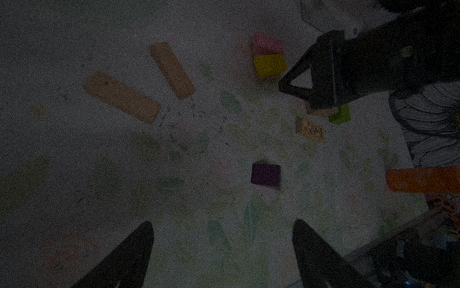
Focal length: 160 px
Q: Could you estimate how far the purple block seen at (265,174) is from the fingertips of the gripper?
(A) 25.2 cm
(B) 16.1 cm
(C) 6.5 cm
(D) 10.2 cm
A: B
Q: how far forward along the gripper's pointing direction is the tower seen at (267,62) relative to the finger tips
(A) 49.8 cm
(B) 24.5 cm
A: B
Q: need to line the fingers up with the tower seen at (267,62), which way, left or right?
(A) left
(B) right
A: B
